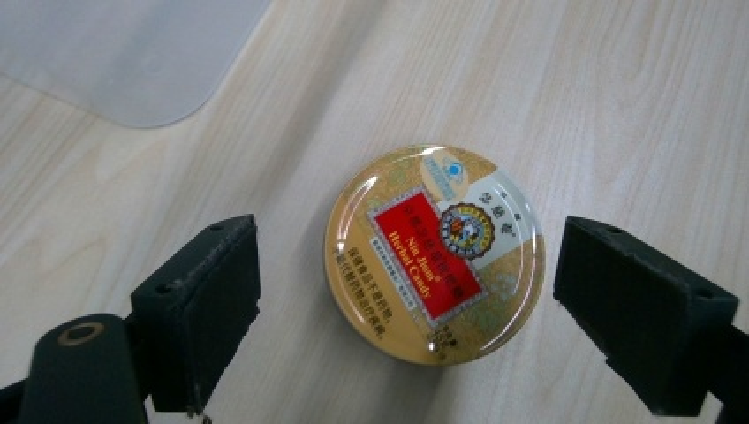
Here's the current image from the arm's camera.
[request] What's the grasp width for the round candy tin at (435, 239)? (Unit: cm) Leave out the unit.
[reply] 6.9
